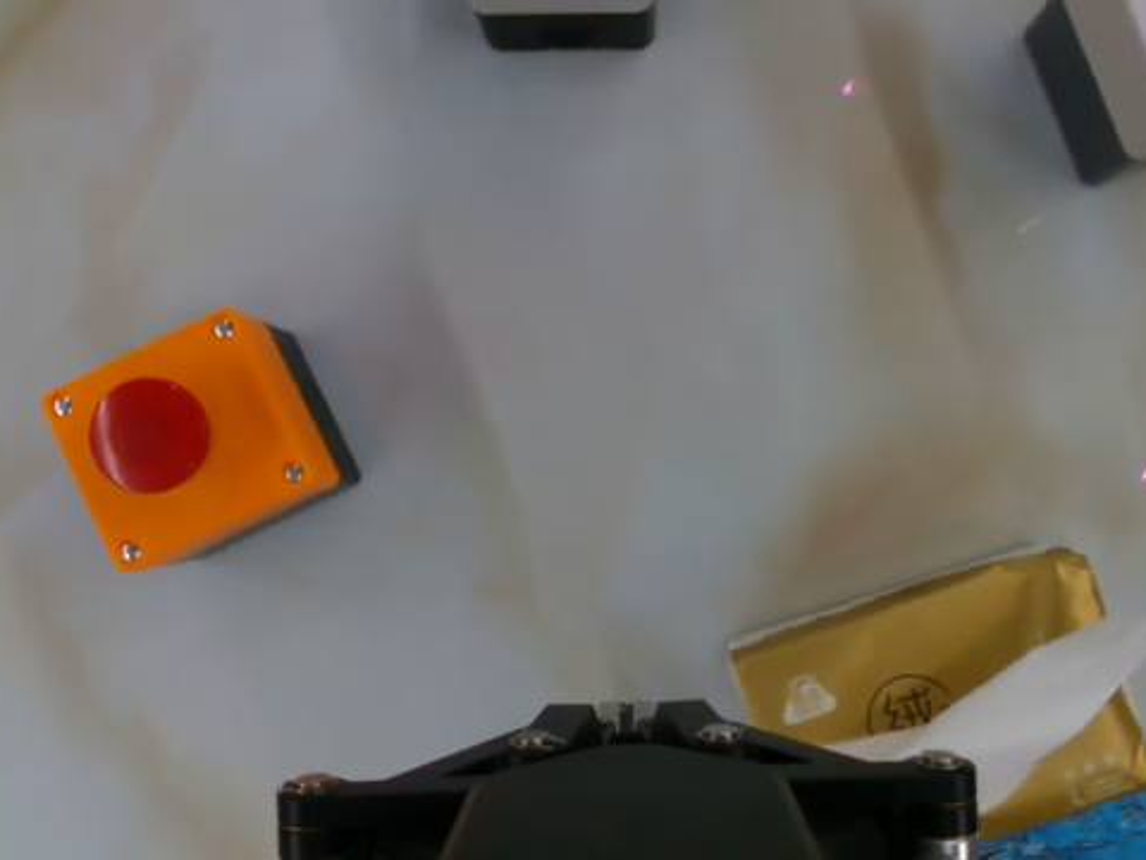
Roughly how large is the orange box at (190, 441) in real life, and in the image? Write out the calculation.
True size ≈ 9.1 cm
Edges: (82, 492), (313, 384)
Apparent size = √((313 − 82)² + (492 − 384)²) = 255 px
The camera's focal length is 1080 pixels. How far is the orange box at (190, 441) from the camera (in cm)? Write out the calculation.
Distance = focal length × true size ÷ apparent size = 1080 × 9.1 ÷ 255 = 38.5 cm
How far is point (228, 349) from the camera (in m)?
0.391
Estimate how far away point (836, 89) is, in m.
0.454
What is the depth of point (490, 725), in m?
0.446
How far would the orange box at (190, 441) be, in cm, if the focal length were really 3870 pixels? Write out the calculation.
Distance = focal length × true size ÷ apparent size = 3870 × 9.1 ÷ 255 = 138.1 cm
